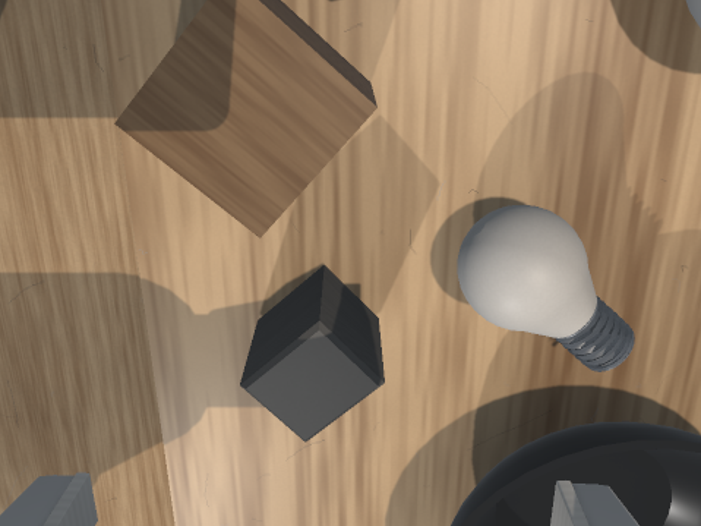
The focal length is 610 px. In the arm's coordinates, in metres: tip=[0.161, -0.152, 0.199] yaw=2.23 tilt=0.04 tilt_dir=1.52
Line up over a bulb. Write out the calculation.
Bulb: at (540, 284)
Spot straight below the gripper: (335, 234)
Offset right in the image ≈ 0.051 m
Offset up in the image ≈ 0.000 m
Image right, in the arm's axes = (cos(yaw), sin(yaw)) = (cos(2.23), sin(2.23)) = (-0.612, 0.790)
Image up, in the arm's axes = (-sin(yaw), cos(yaw)) = (-0.790, -0.612)
Move = offset right × image right + offset up × image up = 0.051 × (-0.612, 0.790) + 0.000 × (-0.790, -0.612) = (-0.031, 0.040) m
Target = tip + move = (0.161, -0.152) + (-0.031, 0.040) = (0.130, -0.112) m
Distance to move = √((-0.031)² + 0.040²) = 0.051 m
Lined up before moving (within 0.02 m)? 0.051 ≥ 0.02, so no
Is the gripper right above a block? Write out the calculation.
Block: at (315, 355)
Spot straight below the gripper: (335, 234)
Offset right in the image ≈ -0.005 m
Offset up in the image ≈ -0.018 m
Image right, in the arm's axes = (cos(yaw), sin(yaw)) = (cos(2.23), sin(2.23)) = (-0.612, 0.790)
Image up, in the arm's axes = (-sin(yaw), cos(yaw)) = (-0.790, -0.612)
Move = offset right × image right + offset up × image up = -0.005 × (-0.612, 0.790) + (-0.018) × (-0.790, -0.612) = (0.017, 0.007) m
Target = tip + move = (0.161, -0.152) + (0.017, 0.007) = (0.178, -0.145) m
Distance to move = √(0.017² + 0.007²) = 0.018 m
Lined up (within 0.02 m)? 0.018 < 0.02, so yes
